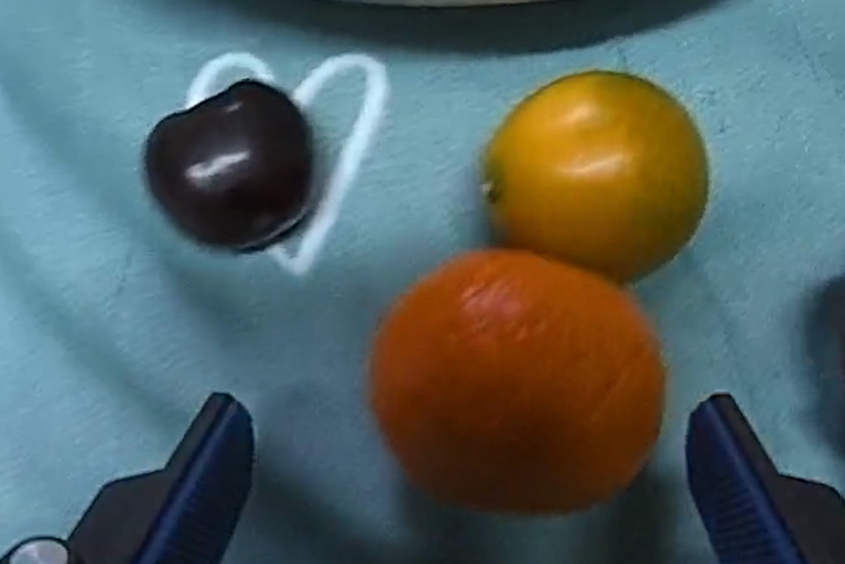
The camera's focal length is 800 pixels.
What is the camera-frame offset (left/right, up/down, forward/back) of the yellow-green citrus at <596, 176> relative to the dark plum at <231, 164>? Use metres.
=> Right by 0.062 meters; down by 0.003 meters; back by 0.009 meters.
On the image's horizontal axis, does the dark plum at <231, 164> fall left or right of the orange at <515, 380>?
=> Left.
Does the dark plum at <231, 164> need to move down or up in the image so that it reaches the orange at <515, 380>?
=> Down.
Does the dark plum at <231, 164> measure more than 0.05 meters in width? Return a boolean.
=> False
